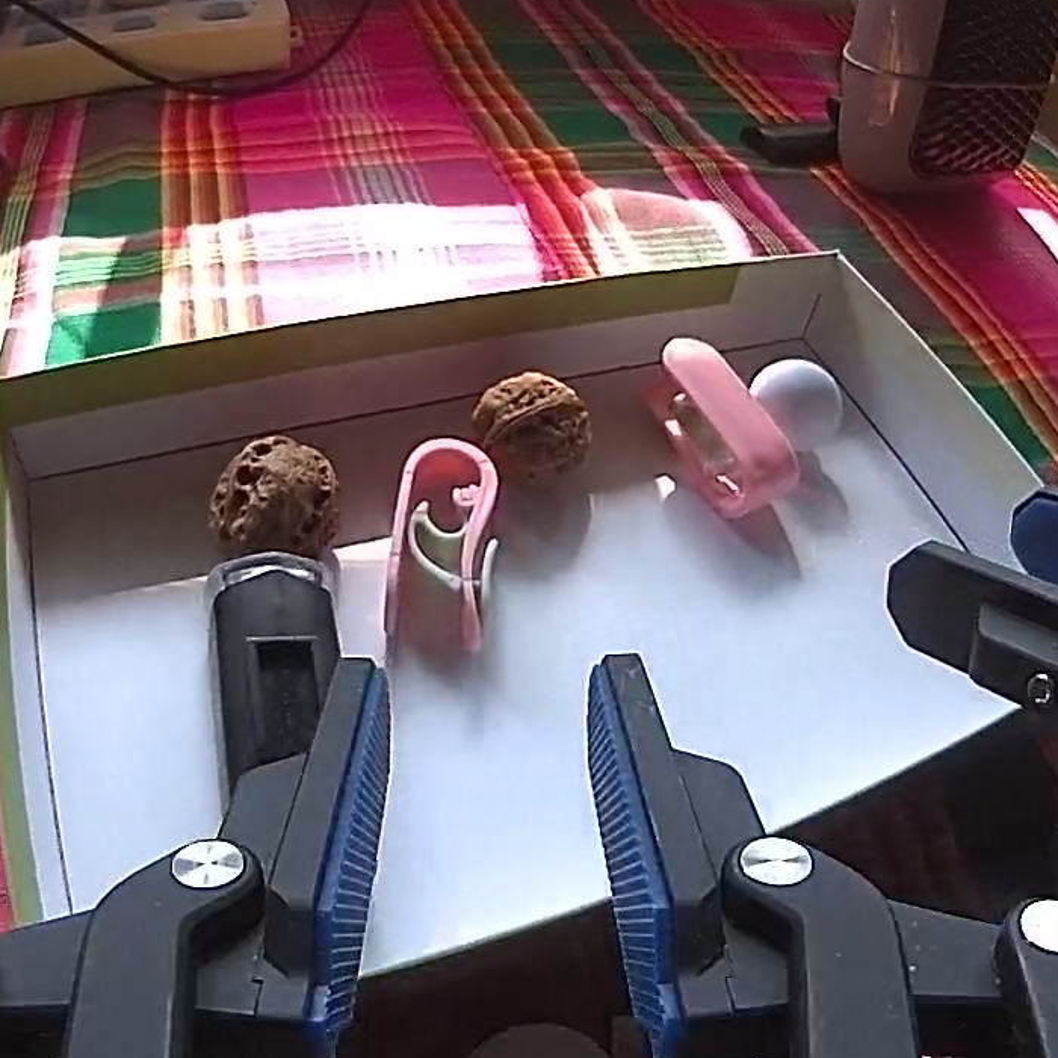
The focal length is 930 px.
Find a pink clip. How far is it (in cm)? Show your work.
Location: (706, 407)
Opposite edges: (662, 355), (769, 503)
Size in pixels = sqrt((769 - 662)^2 + (503 - 355)^2) = 183 px
True size: about 4.6 cm
Distance from the camera = focal length * true size / size in pixels = 930 * 4.6 / 183 = 23.4 cm
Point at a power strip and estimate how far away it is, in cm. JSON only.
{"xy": [227, 24], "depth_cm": 37.0}
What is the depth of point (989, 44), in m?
0.316
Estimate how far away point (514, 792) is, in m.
0.180
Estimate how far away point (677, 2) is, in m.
0.519
